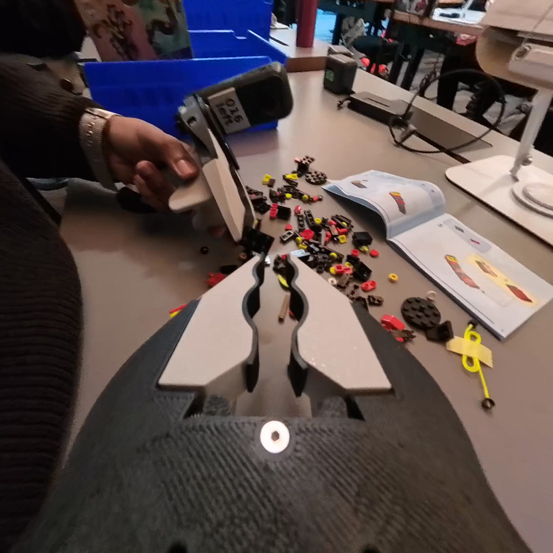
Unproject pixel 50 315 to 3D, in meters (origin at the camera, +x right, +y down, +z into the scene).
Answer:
(-0.159, 0.028, 0.164)

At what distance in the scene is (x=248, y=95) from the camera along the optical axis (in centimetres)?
22.8

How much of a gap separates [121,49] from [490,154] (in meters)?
0.63

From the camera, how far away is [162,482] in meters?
0.04

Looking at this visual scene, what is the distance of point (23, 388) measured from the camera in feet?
0.44

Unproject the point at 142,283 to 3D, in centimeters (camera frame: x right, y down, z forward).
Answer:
(-12.7, 0.7, 22.1)

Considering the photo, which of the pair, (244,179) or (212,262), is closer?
(212,262)

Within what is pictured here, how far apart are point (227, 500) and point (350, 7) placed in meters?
3.06

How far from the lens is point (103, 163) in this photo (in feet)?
0.78

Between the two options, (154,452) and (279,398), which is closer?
(154,452)

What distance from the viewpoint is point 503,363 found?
18.8 cm

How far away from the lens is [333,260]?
0.806 feet

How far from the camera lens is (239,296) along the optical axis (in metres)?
0.10

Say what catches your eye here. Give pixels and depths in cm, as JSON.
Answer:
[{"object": "open instruction booklet", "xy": [424, 239], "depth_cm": 26.7}, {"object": "table", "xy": [134, 284], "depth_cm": 22.0}, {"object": "white lamp stand", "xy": [508, 179], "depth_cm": 35.5}]

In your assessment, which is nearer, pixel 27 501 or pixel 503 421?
pixel 27 501

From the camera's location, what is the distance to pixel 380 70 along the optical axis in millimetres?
2205

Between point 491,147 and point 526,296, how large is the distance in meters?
0.36

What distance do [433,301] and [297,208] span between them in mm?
178
